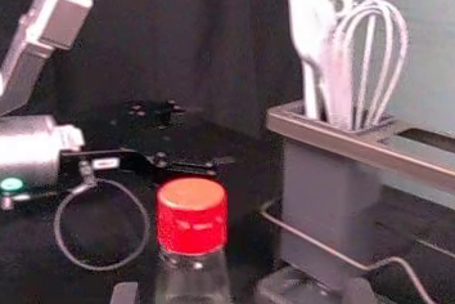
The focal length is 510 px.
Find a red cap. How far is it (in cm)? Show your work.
Location: (190, 202)
Edge pixels: (192, 178), (192, 254)
Apparent size = 254 - 178 = 76 px
Actual size ≈ 3.4 cm
Depth = focal length × actual size / apparent size = 510 × 3.4 / 76 = 22.8 cm
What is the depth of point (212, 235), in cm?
21.3
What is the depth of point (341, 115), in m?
0.344
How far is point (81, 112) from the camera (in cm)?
88.6
